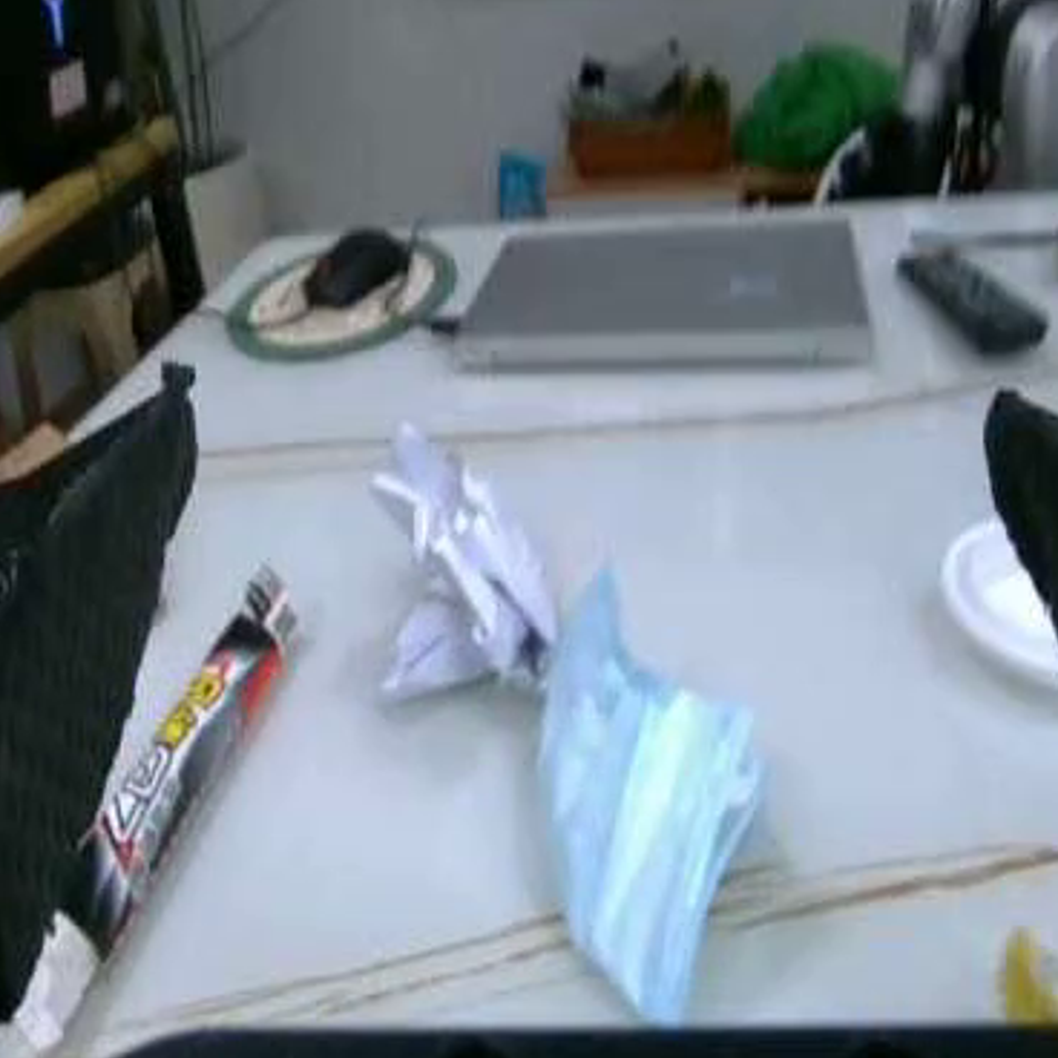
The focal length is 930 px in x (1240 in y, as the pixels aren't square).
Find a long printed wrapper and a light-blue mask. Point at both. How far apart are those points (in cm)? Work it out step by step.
Long printed wrapper: at (196, 740), depth ~ 44.0 cm
Light-blue mask: at (651, 769), depth ~ 36.0 cm
Difference in the image plane ~ 20.2 cm
Depth difference = 44.0 - 36.0 = 8.0 cm
Total distance = sqrt(difference in the image plane**2 + depth difference**2) = sqrt(20.2**2 + 8.0**2) = 21.7 cm
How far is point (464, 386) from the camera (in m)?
0.71
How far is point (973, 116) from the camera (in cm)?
94.6
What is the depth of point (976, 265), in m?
0.74
